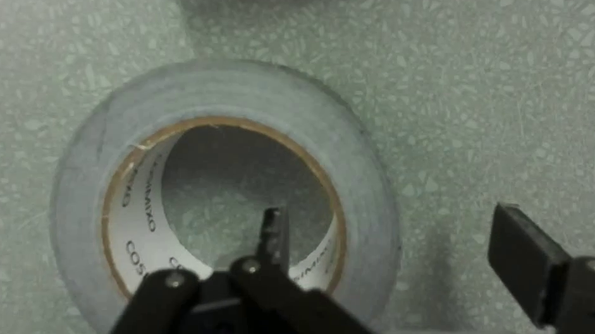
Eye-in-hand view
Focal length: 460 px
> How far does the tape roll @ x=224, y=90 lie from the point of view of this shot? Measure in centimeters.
The tape roll @ x=224, y=90 sits about 14.2 cm away.
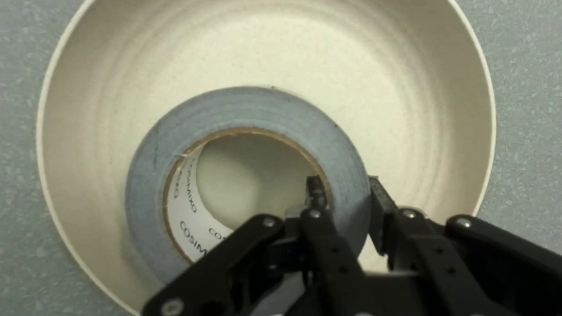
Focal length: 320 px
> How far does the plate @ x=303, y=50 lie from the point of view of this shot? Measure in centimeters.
The plate @ x=303, y=50 sits about 18.9 cm away.
